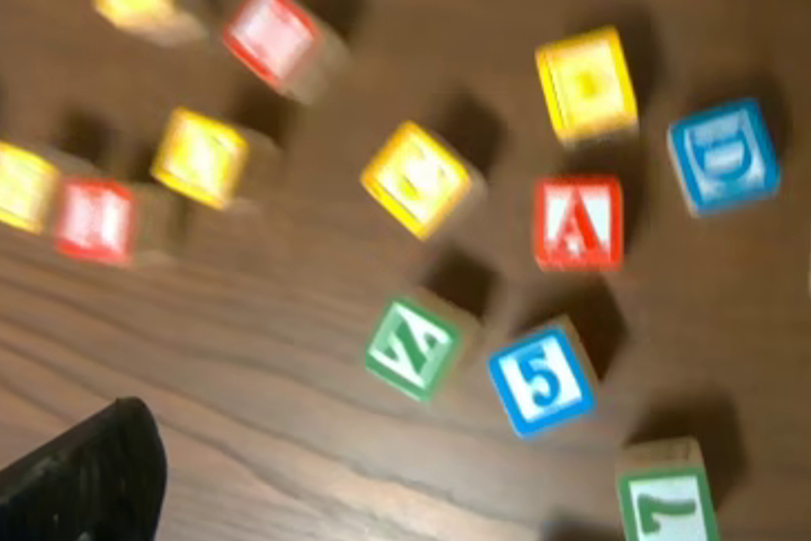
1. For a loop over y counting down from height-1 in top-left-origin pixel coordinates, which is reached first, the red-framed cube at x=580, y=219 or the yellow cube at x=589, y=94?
the red-framed cube
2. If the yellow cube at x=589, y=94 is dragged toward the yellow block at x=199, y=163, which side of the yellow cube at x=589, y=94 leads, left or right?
left
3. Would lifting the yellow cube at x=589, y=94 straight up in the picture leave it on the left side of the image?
no
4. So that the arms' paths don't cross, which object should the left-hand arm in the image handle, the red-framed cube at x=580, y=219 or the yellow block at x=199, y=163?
the yellow block
